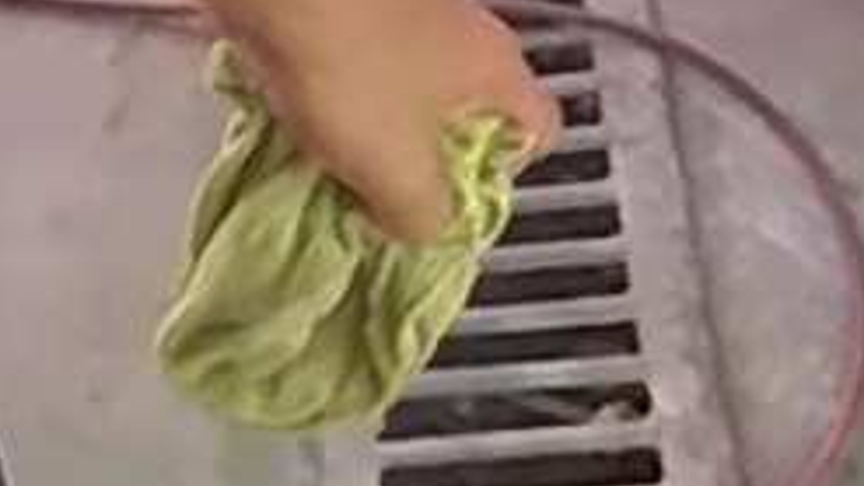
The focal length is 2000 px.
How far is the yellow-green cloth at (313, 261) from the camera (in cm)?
67.3
